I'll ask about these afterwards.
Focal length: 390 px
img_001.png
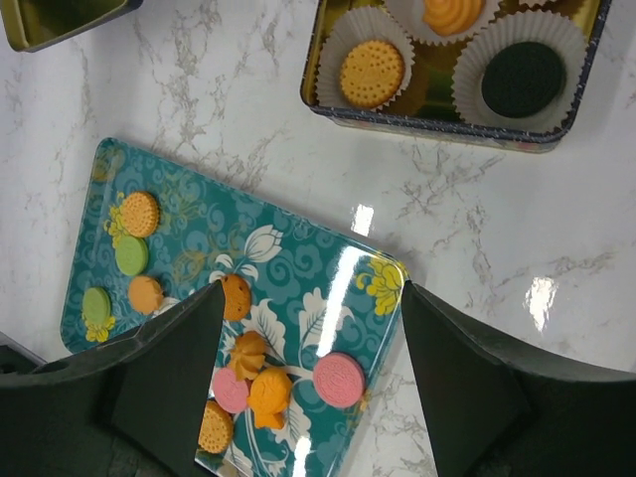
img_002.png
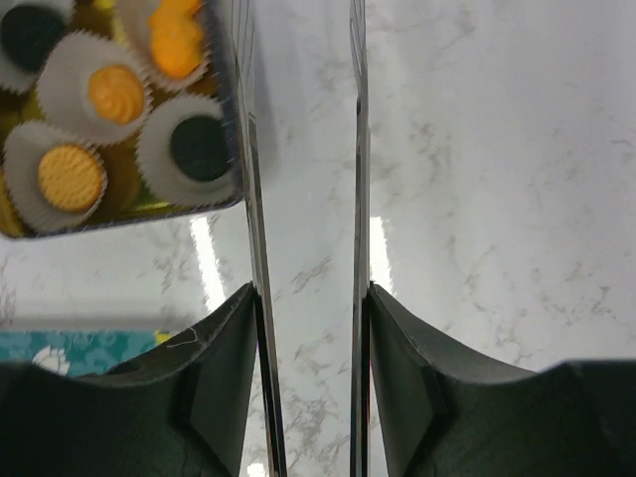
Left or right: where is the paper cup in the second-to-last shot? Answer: Right.
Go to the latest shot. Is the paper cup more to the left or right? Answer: Left.
